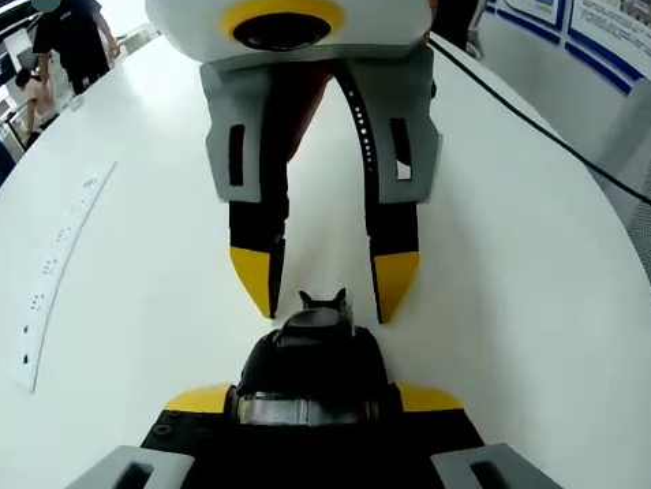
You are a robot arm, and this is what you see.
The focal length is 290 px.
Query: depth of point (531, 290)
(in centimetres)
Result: 15.7 centimetres
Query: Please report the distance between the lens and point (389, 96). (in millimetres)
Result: 96 millimetres
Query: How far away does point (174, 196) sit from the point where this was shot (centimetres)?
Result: 23.6 centimetres
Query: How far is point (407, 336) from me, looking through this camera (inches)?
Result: 5.9 inches
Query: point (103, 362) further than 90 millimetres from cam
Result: Yes
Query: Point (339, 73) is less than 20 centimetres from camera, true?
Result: Yes
